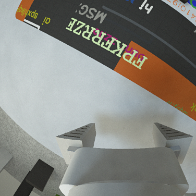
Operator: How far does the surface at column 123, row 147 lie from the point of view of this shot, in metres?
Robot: 0.182m
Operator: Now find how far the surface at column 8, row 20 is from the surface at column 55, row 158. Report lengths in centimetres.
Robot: 159.8cm
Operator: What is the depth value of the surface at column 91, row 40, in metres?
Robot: 0.136m
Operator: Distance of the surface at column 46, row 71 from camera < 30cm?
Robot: yes
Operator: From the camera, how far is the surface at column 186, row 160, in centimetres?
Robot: 17.1cm
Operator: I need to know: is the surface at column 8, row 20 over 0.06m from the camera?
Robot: yes
